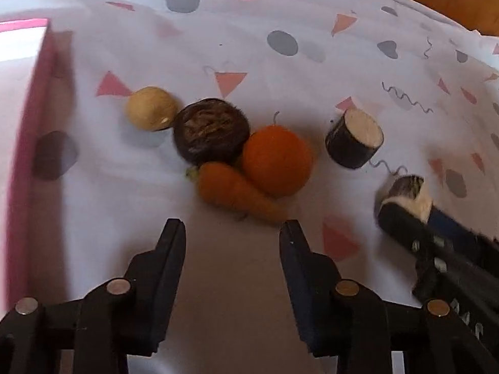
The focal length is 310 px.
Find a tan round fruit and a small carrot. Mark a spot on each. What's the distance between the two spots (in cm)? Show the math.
Tan round fruit: at (153, 108), depth ~ 16.7 cm
Small carrot: at (221, 186), depth ~ 15.0 cm
Offset in the image plane ~ 5.5 cm
Depth offset = 16.7 - 15.0 = 1.7 cm
Total distance = sqrt(offset in the image plane**2 + depth offset**2) = sqrt(5.5**2 + 1.7**2) = 5.8 cm
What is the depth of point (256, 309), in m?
0.132
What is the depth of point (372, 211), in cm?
18.5
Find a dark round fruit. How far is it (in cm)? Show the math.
Location: (212, 131)
Opposite edges: (173, 135), (249, 127)
Span in pixels = sqrt((249 - 173)**2 + (135 - 127)**2) = 76 px
Actual span ~ 4.1 cm
Distance from the camera = focal length * actual span / span in pixels = 310 * 4.1 / 76 = 16.7 cm
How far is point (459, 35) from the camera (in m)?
0.421
